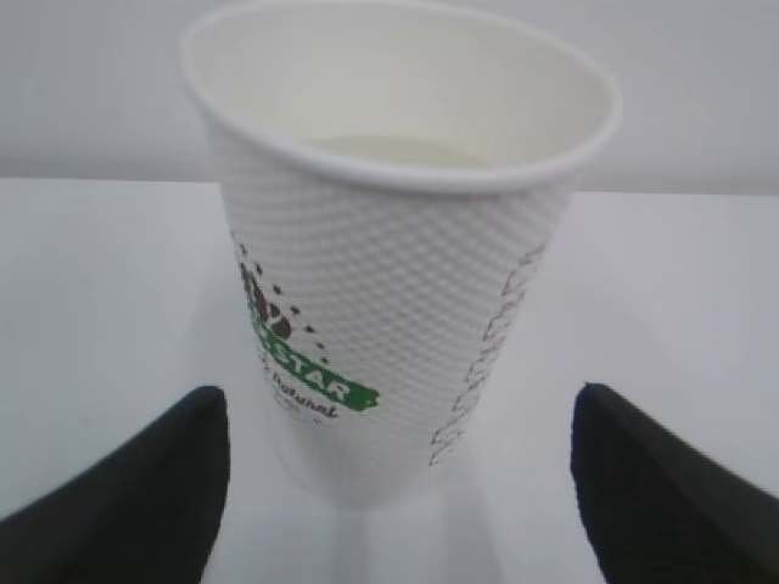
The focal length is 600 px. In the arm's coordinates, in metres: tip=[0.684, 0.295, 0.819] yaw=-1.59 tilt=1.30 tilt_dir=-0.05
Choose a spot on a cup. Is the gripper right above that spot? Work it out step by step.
Cup: at (390, 280)
Going straight down, the gripper lands at: (400, 429)
Gap right in the picture ≈ -0.006 m
Gap up in the picture ≈ 0.001 m
Picture right, in the arm's axes = (cos(yaw), sin(yaw)) = (cos(-1.59), sin(-1.59)) = (-0.019, -1.000)
Picture up, in the arm's axes = (-sin(yaw), cos(yaw)) = (1.000, -0.019)
Move = gap right * picture right + gap up * picture up = -0.006 * (-0.019, -1.000) + 0.001 * (1.000, -0.019) = (0.001, 0.006) m
Target = tip + move = (0.684, 0.295) + (0.001, 0.006) = (0.685, 0.301) m
Distance to move = sqrt(0.001^2 + 0.006^2) = 0.006 m
Lined up (within 0.02 m)? 0.006 < 0.02, so yes
